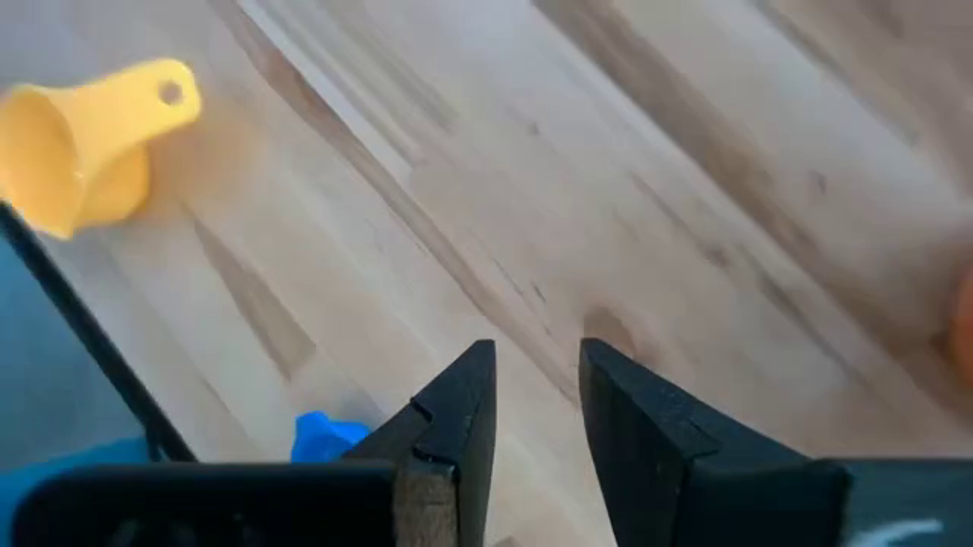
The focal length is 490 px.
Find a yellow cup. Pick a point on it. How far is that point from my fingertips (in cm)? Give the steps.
Where the fingertips would meet: at (544, 358), depth ≈ 10.9 cm
Yellow cup: at (76, 129), depth ≈ 22.7 cm
Forward = object depth − fingertip depth = 22.7 − 10.9 = 11.8 cm
Right of the fingertips ≈ -20.6 cm
Down from the fingertips ≈ -8.6 cm
Distance = √(forward² + right² + down²) = √(11.8² + (-20.6)² + (-8.6)²) = 25.2 cm
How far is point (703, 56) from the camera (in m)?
0.160
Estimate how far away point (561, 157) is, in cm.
18.4
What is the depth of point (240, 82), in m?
0.237
